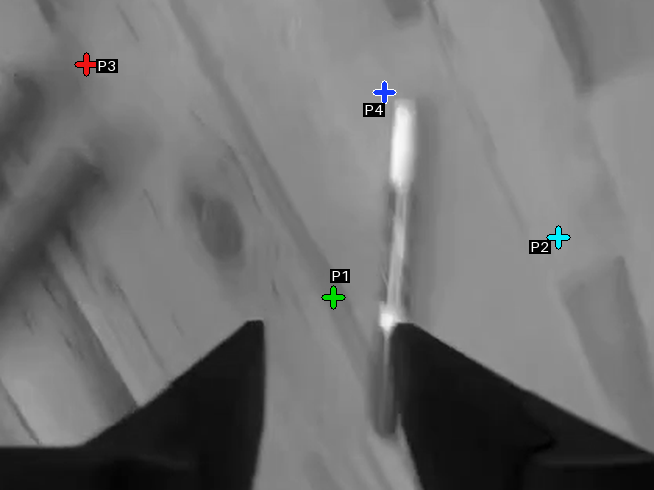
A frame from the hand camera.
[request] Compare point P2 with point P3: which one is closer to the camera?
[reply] Point P3.
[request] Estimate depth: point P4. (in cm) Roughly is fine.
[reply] 21 centimetres.
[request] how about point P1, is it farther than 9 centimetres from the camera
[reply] Yes.
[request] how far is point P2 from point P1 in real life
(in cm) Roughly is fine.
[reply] 10 centimetres.
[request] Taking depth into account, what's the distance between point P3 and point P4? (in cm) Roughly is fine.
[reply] 12 centimetres.
